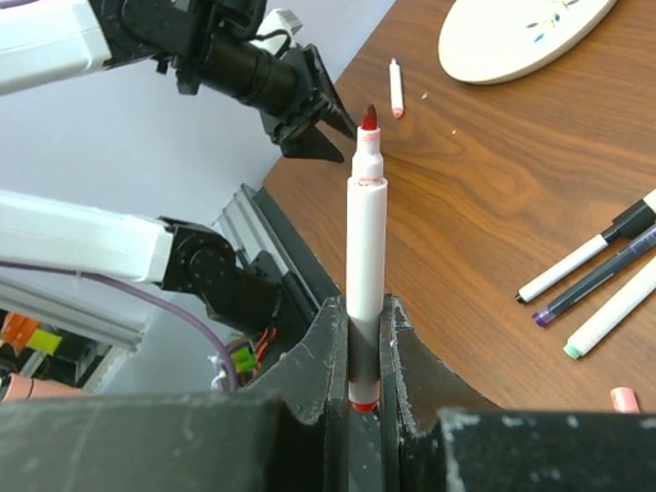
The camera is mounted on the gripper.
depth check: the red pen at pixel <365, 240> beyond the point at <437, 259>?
no
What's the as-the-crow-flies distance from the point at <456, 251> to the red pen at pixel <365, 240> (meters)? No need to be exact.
0.32
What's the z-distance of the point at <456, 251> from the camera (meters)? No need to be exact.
0.42
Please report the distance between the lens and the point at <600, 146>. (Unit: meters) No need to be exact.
0.35
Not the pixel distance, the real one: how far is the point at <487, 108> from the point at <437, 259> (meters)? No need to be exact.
0.16
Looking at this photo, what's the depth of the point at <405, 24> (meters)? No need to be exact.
0.66
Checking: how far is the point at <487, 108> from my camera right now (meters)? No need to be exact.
0.47
